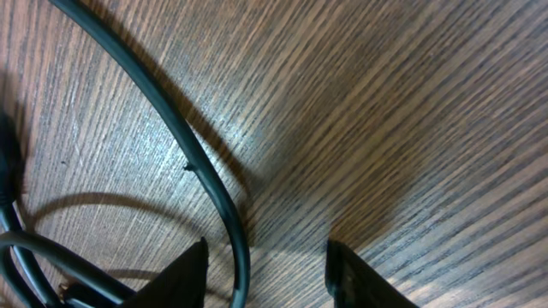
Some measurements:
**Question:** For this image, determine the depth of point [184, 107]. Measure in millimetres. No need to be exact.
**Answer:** 87

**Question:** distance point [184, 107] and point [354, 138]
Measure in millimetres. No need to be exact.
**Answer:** 52

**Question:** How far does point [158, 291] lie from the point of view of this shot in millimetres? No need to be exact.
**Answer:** 61

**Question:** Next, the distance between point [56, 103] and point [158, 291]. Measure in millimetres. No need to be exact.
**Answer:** 80

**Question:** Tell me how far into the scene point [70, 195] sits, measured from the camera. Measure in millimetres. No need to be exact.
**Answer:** 116

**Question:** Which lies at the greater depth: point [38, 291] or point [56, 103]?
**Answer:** point [38, 291]

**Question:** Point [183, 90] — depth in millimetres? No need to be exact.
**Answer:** 85

